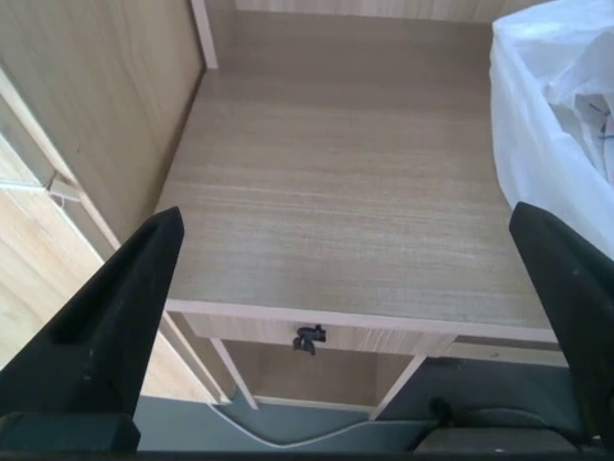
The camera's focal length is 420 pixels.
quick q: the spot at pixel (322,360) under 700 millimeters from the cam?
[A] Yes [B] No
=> B
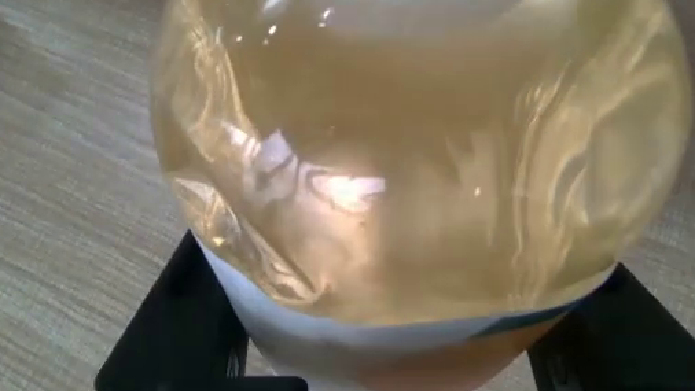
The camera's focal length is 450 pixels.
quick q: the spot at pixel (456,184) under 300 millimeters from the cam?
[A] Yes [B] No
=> A
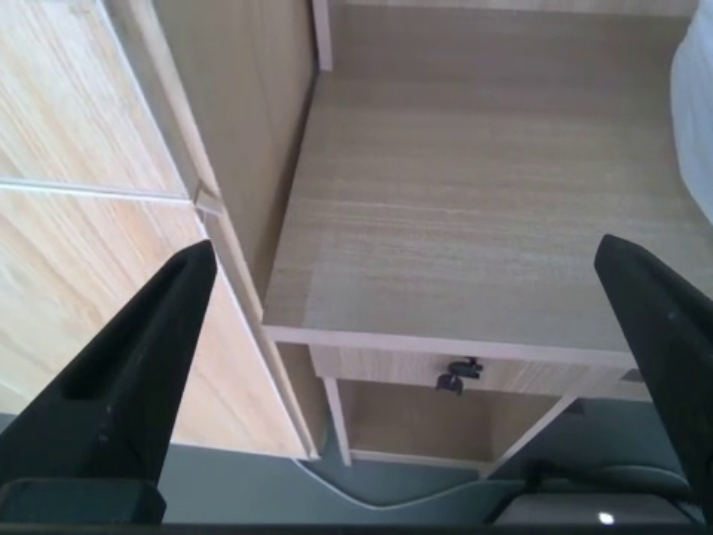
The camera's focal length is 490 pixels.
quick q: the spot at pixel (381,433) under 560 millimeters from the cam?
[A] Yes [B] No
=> B
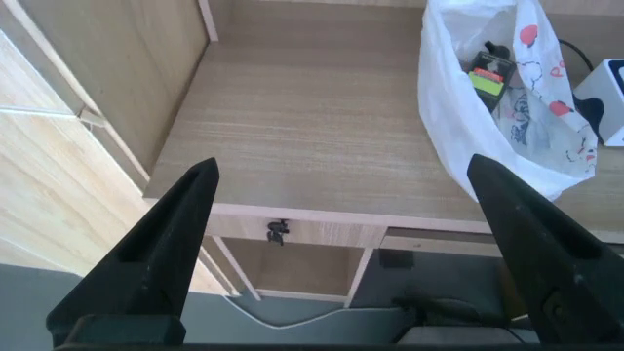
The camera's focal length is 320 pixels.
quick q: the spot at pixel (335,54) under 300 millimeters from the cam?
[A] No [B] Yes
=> A
